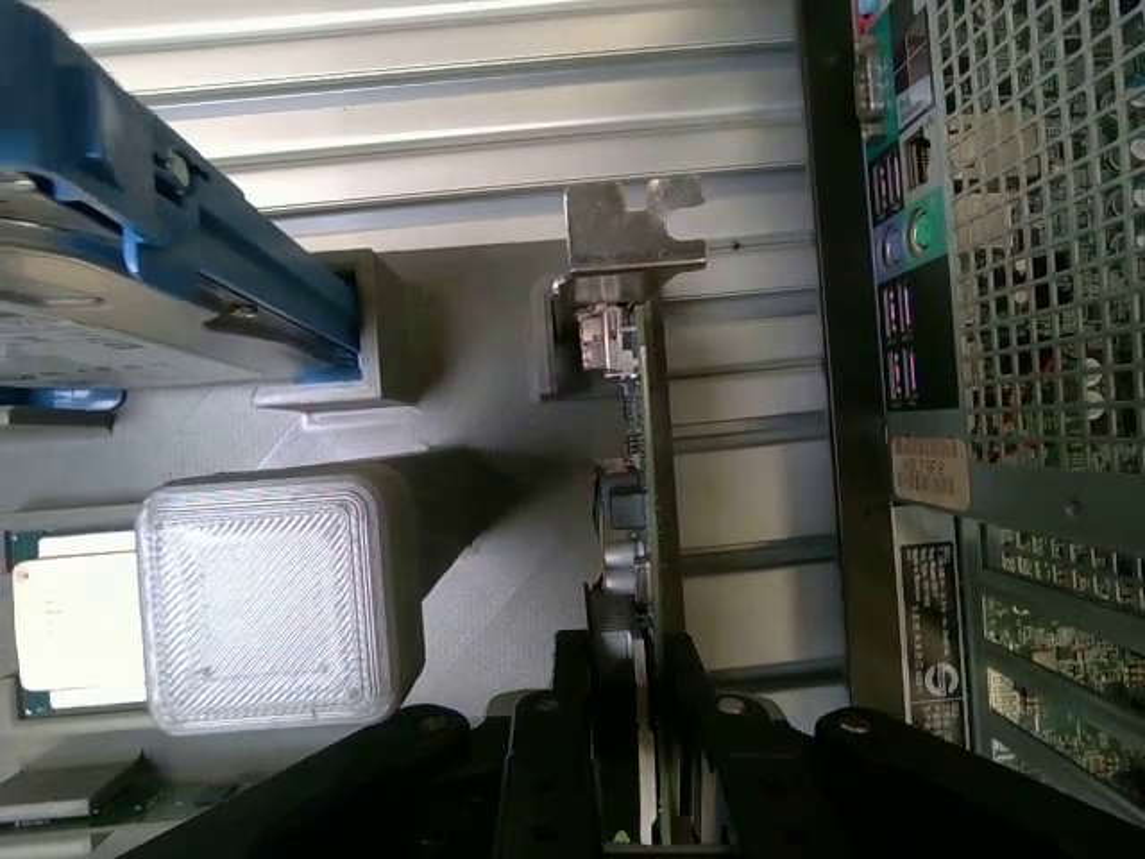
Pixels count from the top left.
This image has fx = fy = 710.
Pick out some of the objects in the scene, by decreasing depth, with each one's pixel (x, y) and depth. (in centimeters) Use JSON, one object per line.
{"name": "blue hard drive caddy", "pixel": [129, 260], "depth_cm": 8.9}
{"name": "clear plastic box", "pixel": [274, 600], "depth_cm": 7.6}

